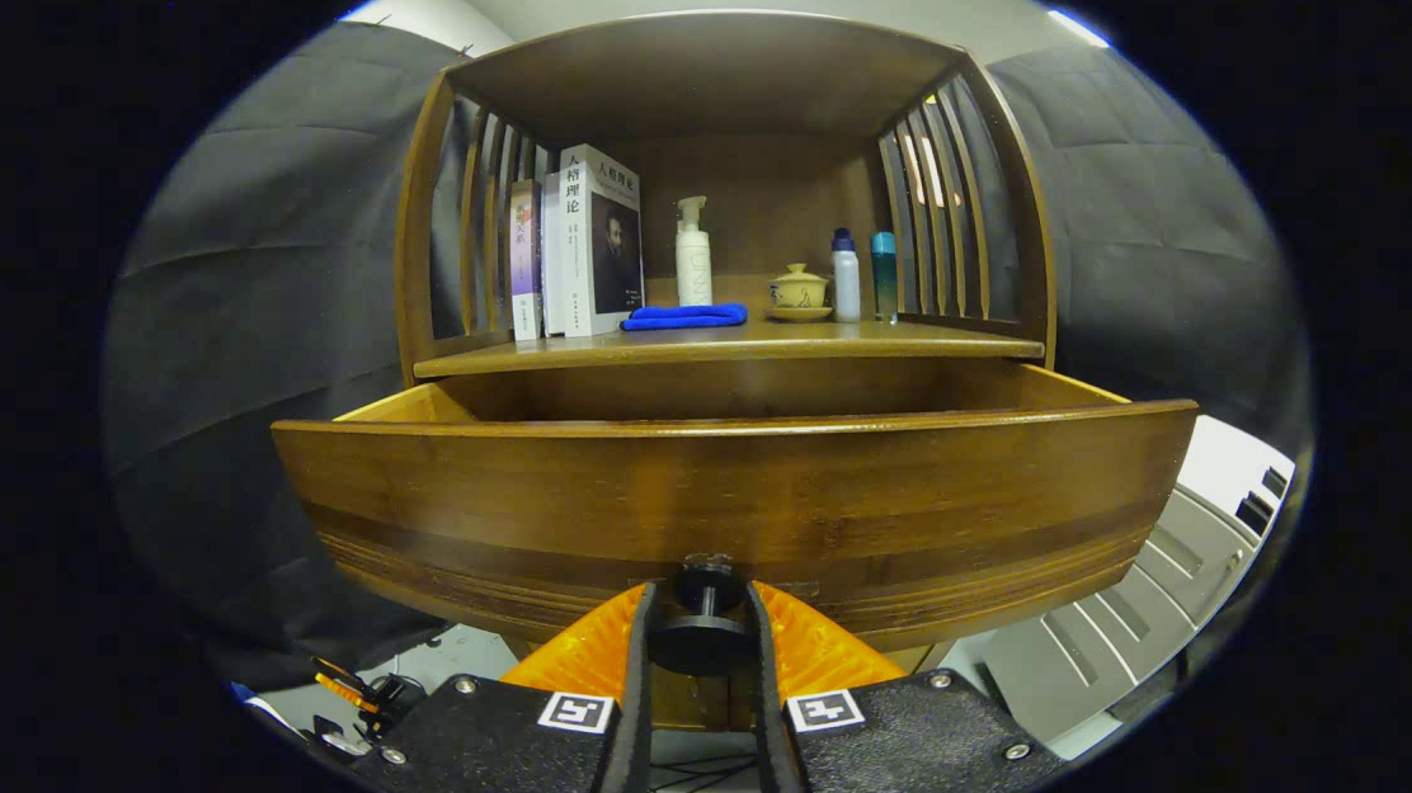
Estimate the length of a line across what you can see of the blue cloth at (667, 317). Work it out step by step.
Actual size ≈ 14.4 cm
Edge pixels: (625, 319), (746, 314)
Size in pixels = √((746 − 625)² + (319 − 314)²) = 121 px
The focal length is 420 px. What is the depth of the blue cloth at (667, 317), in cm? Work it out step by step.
Distance = focal length × actual size / size in pixels = 420 × 14.4 / 121 = 50.0 cm
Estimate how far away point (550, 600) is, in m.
0.16
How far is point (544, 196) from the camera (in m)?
0.42
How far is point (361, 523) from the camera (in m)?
0.16
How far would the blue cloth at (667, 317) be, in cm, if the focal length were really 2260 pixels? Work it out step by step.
Distance = focal length × actual size / size in pixels = 2260 × 14.4 / 121 = 269.0 cm
